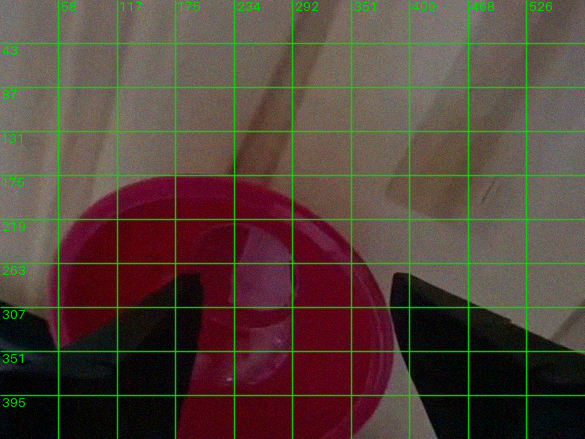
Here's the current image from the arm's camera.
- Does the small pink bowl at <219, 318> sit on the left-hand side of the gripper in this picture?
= Yes.
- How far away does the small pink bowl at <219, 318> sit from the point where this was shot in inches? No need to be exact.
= 6
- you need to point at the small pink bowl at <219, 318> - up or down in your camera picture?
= down
